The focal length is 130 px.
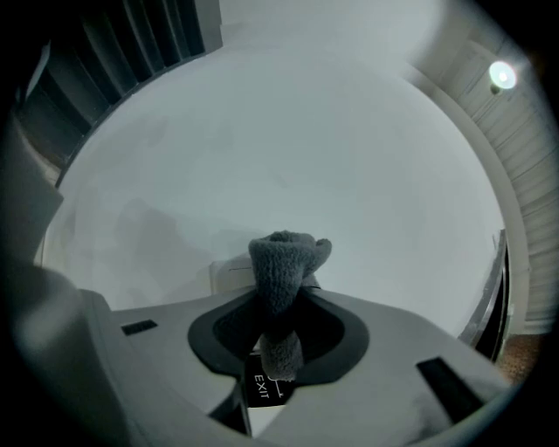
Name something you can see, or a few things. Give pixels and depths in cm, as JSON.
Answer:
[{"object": "switch", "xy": [227, 275], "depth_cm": 12.3}, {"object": "cloth", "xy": [281, 262], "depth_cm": 7.9}]

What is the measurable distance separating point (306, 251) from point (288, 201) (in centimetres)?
7.9

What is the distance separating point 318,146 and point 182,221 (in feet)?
0.71

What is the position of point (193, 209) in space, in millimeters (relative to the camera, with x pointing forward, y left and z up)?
(143, 106, 10)

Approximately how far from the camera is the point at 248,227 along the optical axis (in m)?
0.14

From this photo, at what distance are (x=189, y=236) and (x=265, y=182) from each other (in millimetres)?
110

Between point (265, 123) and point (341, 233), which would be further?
point (265, 123)

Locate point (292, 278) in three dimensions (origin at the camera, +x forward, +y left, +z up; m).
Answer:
(0.079, -0.007, -0.038)

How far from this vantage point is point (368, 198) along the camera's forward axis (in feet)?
0.51

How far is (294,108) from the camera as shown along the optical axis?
0.22 m

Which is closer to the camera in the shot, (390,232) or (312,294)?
(312,294)

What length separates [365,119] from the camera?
0.22m

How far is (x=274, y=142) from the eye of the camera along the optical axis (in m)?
0.18

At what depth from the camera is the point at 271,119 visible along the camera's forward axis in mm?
203

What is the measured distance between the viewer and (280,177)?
6.32 inches

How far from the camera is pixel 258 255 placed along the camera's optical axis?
8.4cm

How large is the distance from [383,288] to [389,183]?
0.15 m

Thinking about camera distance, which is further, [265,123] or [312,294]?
[265,123]
